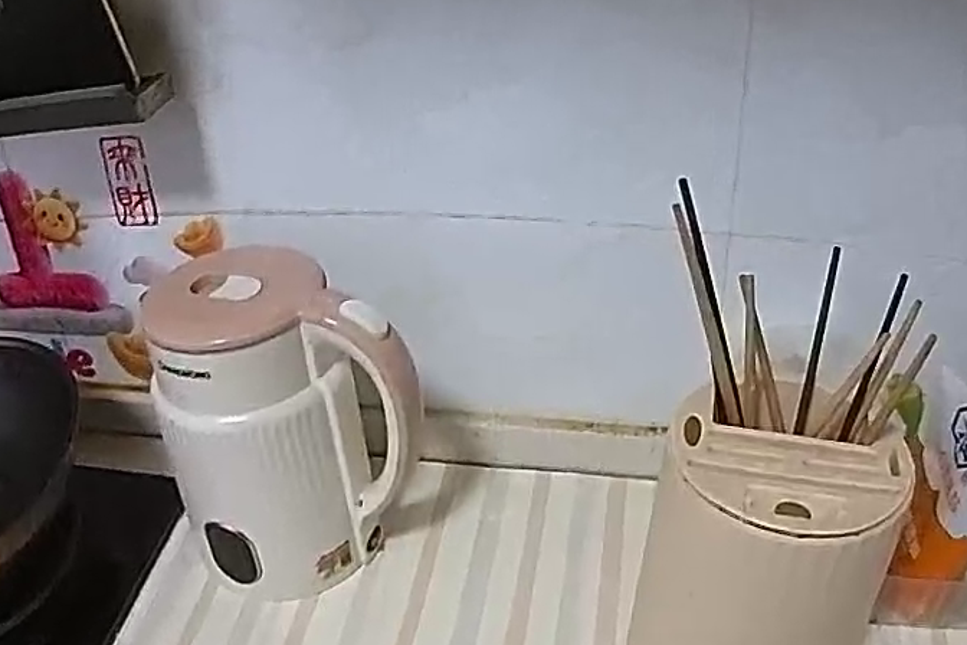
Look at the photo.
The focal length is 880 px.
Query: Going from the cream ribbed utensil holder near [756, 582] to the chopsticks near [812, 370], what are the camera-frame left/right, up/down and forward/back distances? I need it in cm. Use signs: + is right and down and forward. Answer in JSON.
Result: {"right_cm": 5.5, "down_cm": -11.7, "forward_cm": 6.5}
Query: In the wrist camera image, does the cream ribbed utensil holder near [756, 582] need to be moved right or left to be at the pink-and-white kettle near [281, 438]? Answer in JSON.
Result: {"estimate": "left"}
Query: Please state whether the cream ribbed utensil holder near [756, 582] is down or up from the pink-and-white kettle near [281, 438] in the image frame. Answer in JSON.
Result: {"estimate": "down"}
